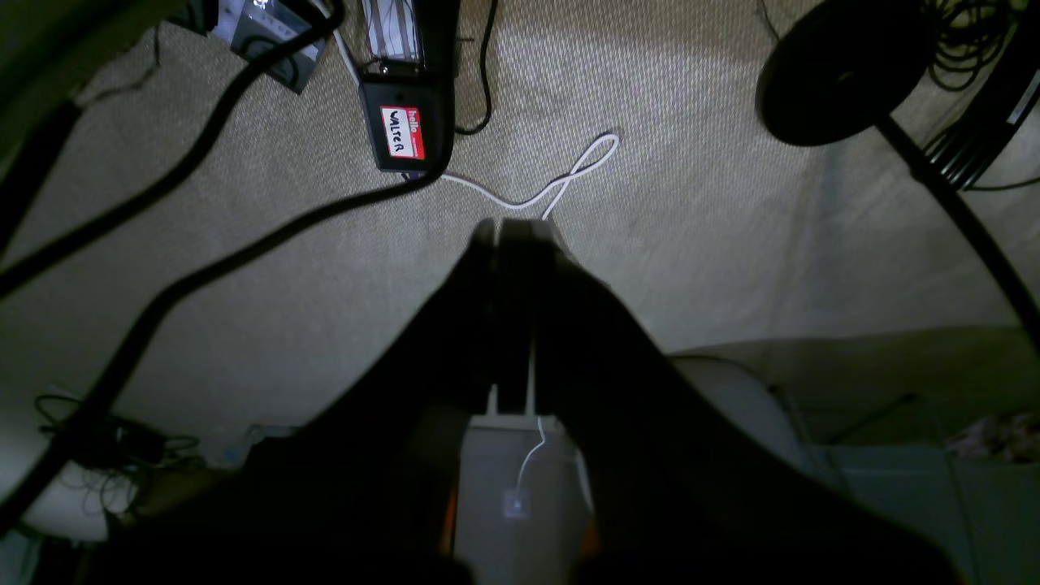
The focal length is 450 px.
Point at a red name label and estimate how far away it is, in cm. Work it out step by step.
Pixel: (405, 132)
Opposite edges: (399, 107), (406, 158)
Apparent span = sqrt((406 - 399)**2 + (158 - 107)**2) = 51 px
Actual span ~ 6.9 cm
Depth = focal length * actual span / apparent span = 450 * 6.9 / 51 = 60.9 cm
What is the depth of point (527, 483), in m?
1.698
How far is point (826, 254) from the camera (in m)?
0.931
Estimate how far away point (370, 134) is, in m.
0.607
